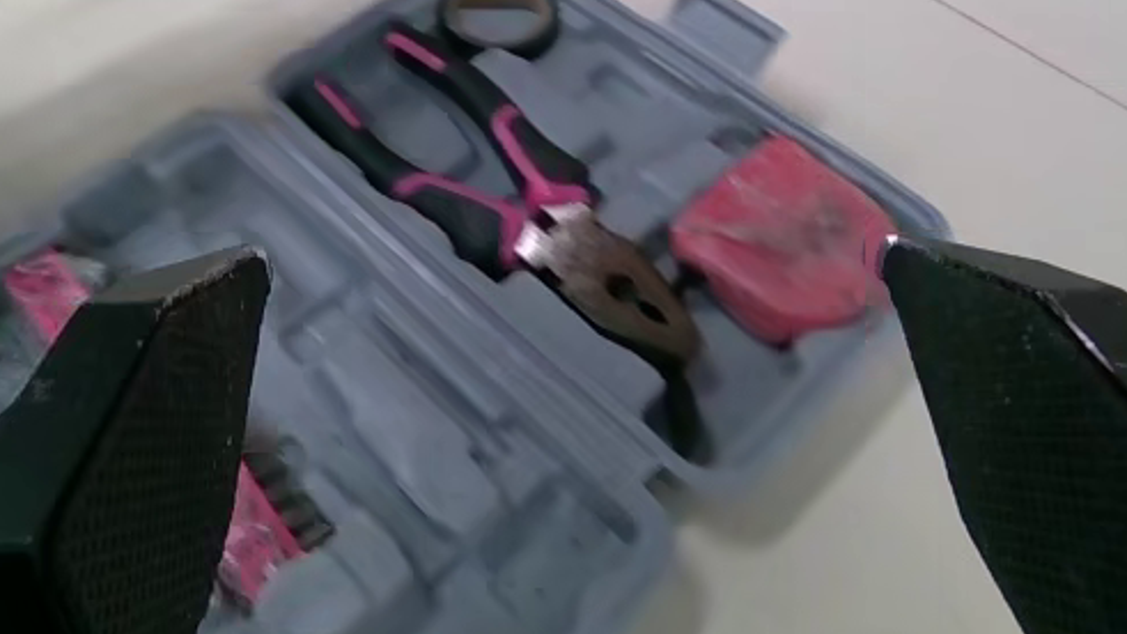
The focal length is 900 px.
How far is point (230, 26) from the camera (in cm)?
34.6
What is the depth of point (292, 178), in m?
0.284
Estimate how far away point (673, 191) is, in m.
0.280
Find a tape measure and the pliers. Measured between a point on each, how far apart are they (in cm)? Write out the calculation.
Tape measure: pixel (774, 237), depth ≈ 26.1 cm
Pliers: pixel (478, 221), depth ≈ 27.3 cm
Gap in the image plane ≈ 8.7 cm
Depth gap = 27.3 − 26.1 = 1.2 cm
Total distance = √(gap in the image plane² + depth gap²) = √(8.7² + 1.2²) = 8.8 cm
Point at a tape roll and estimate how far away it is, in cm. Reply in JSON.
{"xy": [501, 8], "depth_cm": 34.2}
